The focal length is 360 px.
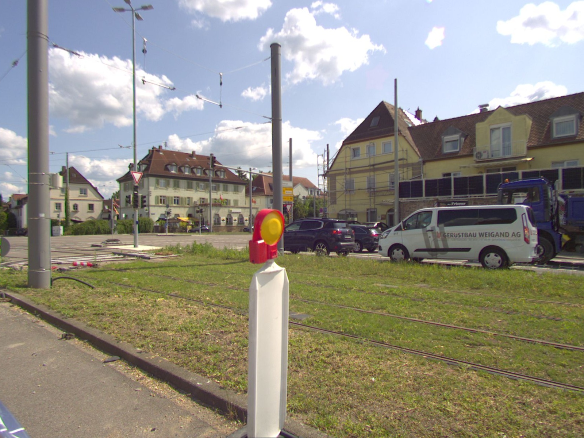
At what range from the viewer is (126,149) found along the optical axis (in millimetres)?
20284

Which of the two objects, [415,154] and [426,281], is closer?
[426,281]

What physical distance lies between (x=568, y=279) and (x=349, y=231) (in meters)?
7.91

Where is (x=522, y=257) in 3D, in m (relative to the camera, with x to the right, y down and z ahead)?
(6.64, 1.08, 10.83)

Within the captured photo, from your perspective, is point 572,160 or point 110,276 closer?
point 110,276

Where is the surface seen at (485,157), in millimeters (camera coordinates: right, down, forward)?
(13573, -4197, 26241)

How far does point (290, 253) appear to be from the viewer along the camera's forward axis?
48.5 feet

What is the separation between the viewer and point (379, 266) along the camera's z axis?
1146 cm

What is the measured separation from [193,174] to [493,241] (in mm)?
66129

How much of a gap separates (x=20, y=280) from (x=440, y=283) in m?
10.4

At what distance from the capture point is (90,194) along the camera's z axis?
7279 centimetres

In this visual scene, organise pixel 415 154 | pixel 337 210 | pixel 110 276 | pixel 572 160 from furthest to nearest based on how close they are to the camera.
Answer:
pixel 337 210, pixel 415 154, pixel 572 160, pixel 110 276

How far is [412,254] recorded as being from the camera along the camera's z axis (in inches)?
478

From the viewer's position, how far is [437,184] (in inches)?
958

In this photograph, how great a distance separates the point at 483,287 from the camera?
8.65 metres

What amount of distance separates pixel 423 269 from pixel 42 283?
32.1 feet

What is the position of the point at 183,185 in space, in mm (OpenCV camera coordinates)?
(-20600, -6094, 68434)

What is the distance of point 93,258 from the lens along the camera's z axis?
1502 centimetres

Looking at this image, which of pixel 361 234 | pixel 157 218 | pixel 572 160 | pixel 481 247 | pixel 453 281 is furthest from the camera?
pixel 157 218

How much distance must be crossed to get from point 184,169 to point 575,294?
68.3 metres

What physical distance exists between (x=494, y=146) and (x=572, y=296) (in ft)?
69.7

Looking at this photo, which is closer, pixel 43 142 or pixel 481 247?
pixel 43 142

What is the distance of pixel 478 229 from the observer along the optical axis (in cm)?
1146
